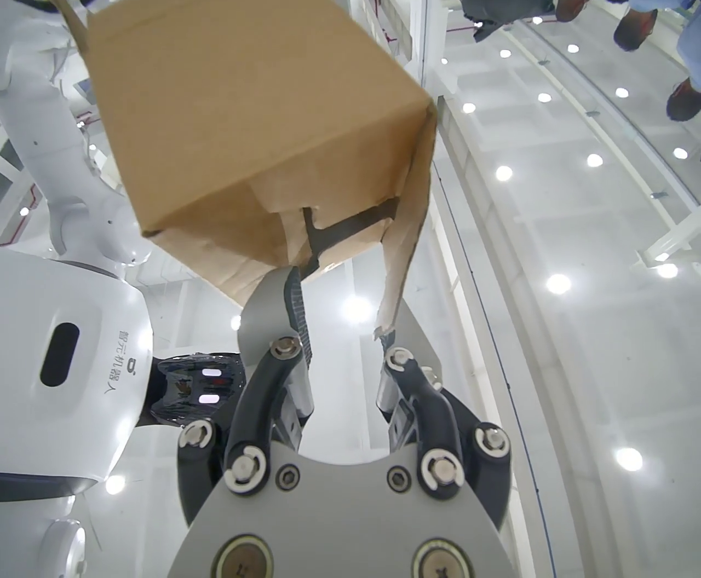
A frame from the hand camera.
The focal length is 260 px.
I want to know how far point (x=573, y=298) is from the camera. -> Approx. 3.64 meters
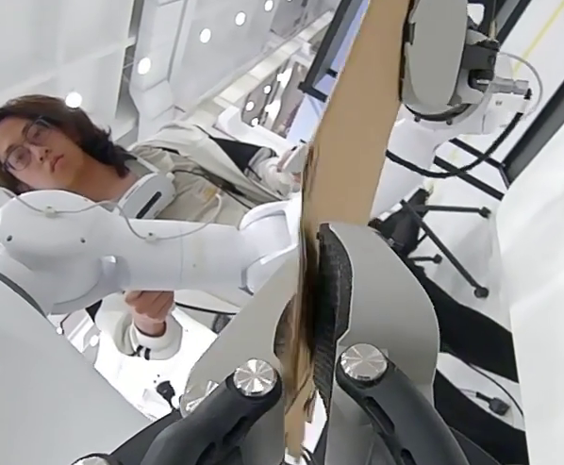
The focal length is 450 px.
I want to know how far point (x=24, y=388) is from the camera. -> Approx. 0.36 meters
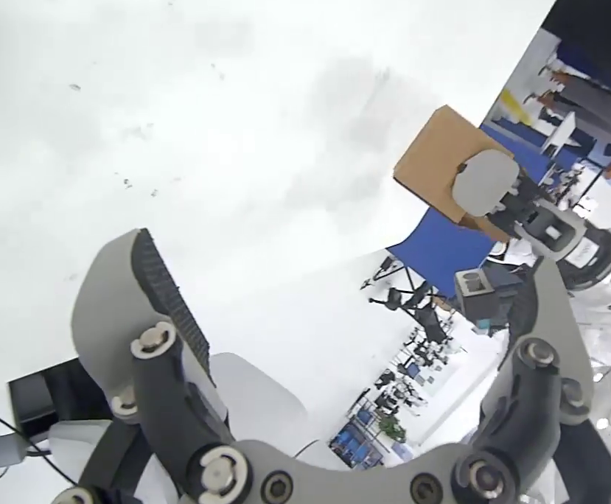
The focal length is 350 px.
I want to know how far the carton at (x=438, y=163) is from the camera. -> Approx. 0.31 meters
